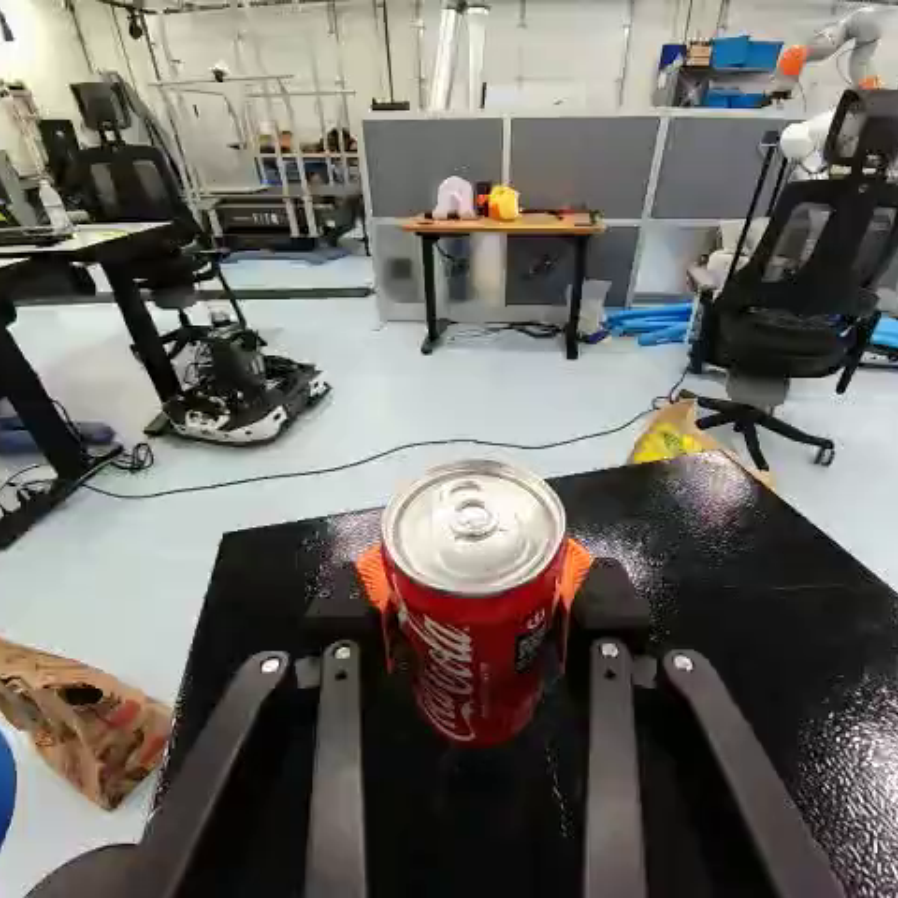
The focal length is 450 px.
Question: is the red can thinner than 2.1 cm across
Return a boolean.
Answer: false

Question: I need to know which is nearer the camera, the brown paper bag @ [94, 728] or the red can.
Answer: the red can

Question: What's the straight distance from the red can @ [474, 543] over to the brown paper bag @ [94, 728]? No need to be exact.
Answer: ~101 cm

